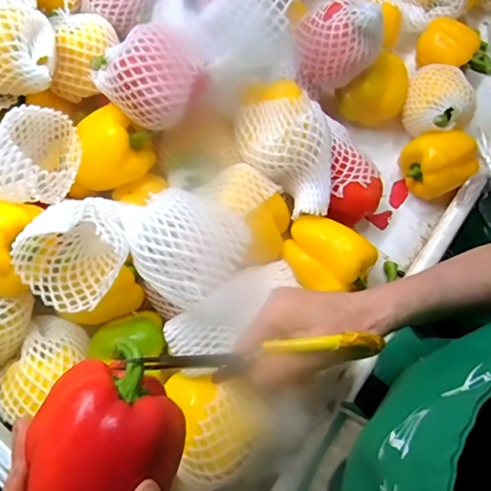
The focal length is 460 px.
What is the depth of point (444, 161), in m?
0.53
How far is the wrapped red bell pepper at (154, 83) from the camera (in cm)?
45.0
